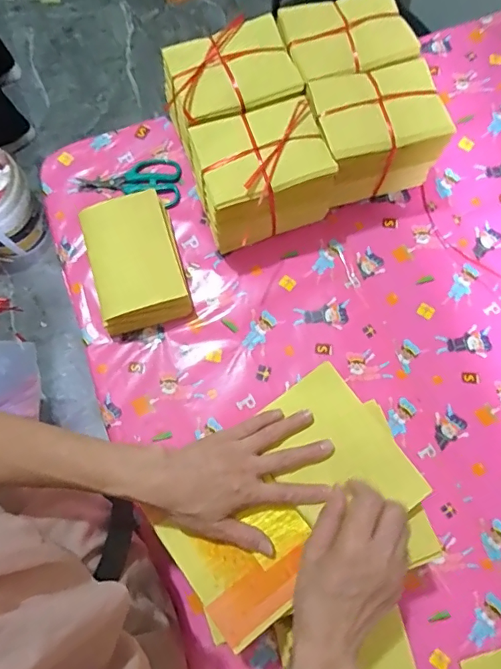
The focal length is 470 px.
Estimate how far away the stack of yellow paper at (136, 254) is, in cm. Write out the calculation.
Opposite edges: (117, 197), (151, 326)
Physical size: about 18.6 cm
Size in the image = sqrt((151 - 117)^2 + (326 - 197)^2) = 133 px
Depth = focal length * physical size / size in the image = 470 * 18.6 / 133 = 65.7 cm
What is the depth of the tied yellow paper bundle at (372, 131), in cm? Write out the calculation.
Opposite edges: (326, 143), (450, 115)
Physical size: about 17.9 cm
Size in the image = sqrt((450 - 326)^2 + (143 - 115)^2) = 127 px
Depth = focal length * physical size / size in the image = 470 * 17.9 / 127 = 66.2 cm
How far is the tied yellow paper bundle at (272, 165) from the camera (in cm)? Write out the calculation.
Opposite edges: (199, 193), (329, 151)
Physical size: about 19.0 cm
Size in the image = sqrt((329 - 199)^2 + (193 - 151)^2) = 137 px
Depth = focal length * physical size / size in the image = 470 * 19.0 / 137 = 65.2 cm
